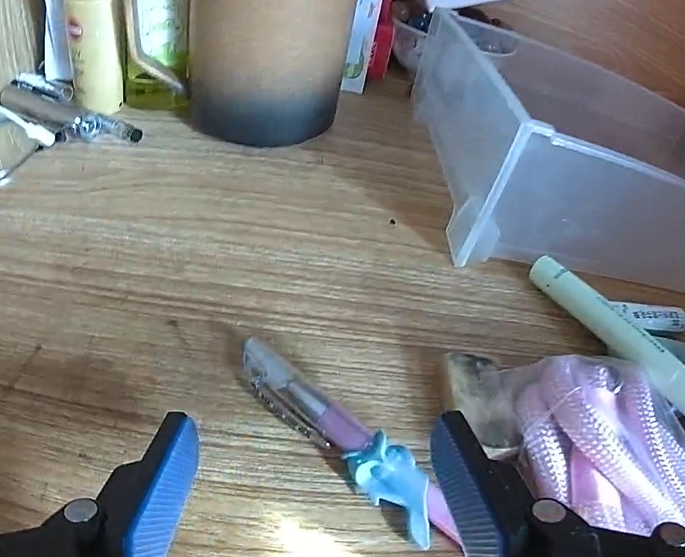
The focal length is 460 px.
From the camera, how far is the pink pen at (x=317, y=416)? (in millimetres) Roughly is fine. 135
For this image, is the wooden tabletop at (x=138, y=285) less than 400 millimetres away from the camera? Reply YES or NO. YES.
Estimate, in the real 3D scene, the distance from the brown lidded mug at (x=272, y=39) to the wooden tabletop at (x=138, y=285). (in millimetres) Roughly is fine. 126
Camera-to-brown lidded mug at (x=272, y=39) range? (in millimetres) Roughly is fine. 191
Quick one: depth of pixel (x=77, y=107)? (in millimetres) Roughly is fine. 233
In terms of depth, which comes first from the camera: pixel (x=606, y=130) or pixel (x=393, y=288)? pixel (x=393, y=288)
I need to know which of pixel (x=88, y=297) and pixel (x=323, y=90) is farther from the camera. pixel (x=323, y=90)
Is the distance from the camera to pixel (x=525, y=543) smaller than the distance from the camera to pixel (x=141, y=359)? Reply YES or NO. YES.
